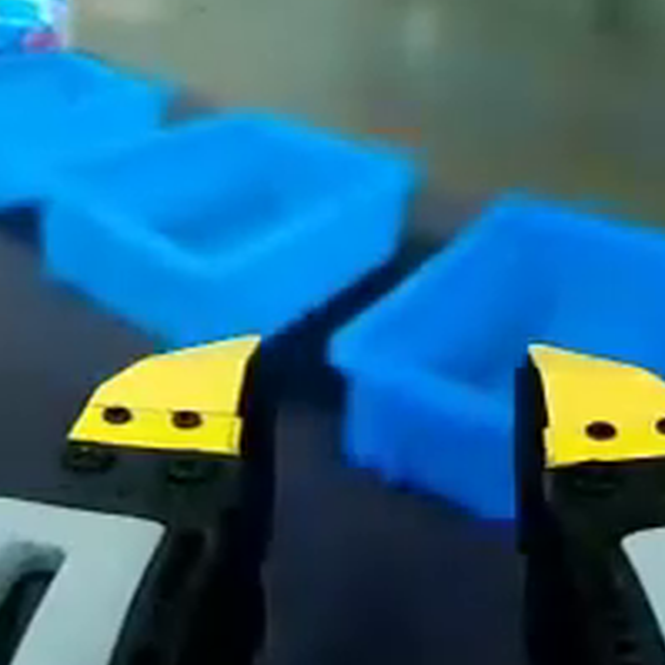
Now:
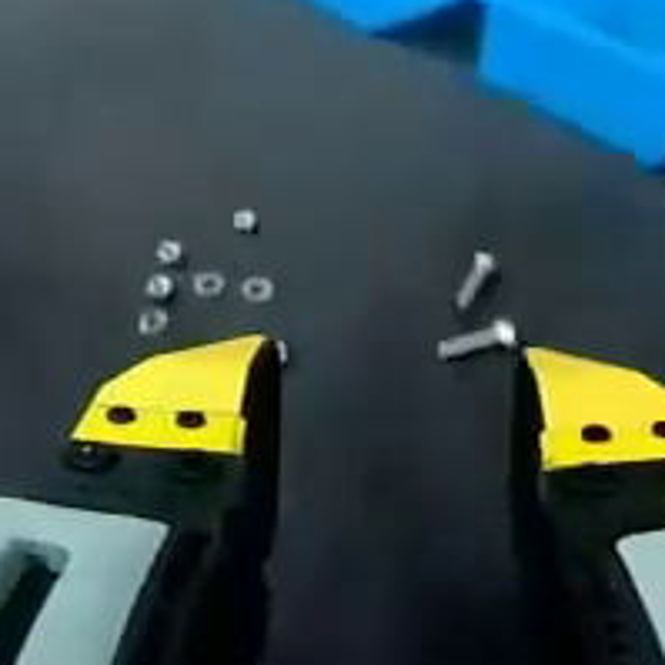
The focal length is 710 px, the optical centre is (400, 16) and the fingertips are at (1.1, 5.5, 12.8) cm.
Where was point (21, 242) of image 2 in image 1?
out of view
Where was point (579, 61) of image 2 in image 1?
[116, 251]
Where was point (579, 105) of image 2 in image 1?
[128, 301]
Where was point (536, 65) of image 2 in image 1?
[90, 259]
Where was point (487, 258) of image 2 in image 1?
out of view
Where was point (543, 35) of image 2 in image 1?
[96, 230]
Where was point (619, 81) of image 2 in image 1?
[160, 281]
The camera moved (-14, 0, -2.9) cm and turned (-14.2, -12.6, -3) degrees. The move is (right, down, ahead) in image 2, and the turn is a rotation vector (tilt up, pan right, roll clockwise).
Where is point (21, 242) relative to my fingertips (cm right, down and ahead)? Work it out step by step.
Same point in image 1: out of view, so can't triangulate
Depth ≈ 21.4 cm
Right of the camera ≈ -13.2 cm
Down from the camera ≈ 7.9 cm
From the fingertips = (right, down, depth) - fingertips = (-13.2, 7.9, 21.4) - (1.1, 5.5, 12.8) = (-14.3, 2.4, 8.6) cm
If I closed now, would that point be between the fingertips? no
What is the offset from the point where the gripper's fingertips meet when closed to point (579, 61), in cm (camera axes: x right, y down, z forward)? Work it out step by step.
Same point in image 1: (116, 251)
Lens distortion: too large to triangulate
Depth ≈ 32.0 cm
Right of the camera ≈ 8.3 cm
Down from the camera ≈ 2.1 cm
From the fingertips = (right, down, depth) - fingertips = (8.3, 2.1, 32.0) - (1.1, 5.5, 12.8) = (7.2, -3.4, 19.2) cm
If I closed now, would that point be between the fingertips? no
